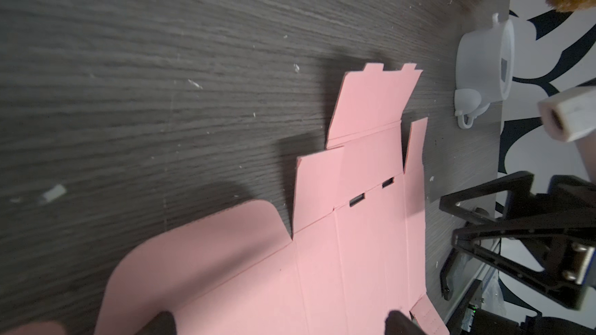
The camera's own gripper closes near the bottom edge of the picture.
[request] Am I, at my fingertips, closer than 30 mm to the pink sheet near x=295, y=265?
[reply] no
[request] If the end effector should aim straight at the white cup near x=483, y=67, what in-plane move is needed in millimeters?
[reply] right 246 mm, up 92 mm
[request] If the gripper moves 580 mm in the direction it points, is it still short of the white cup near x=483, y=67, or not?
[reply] no
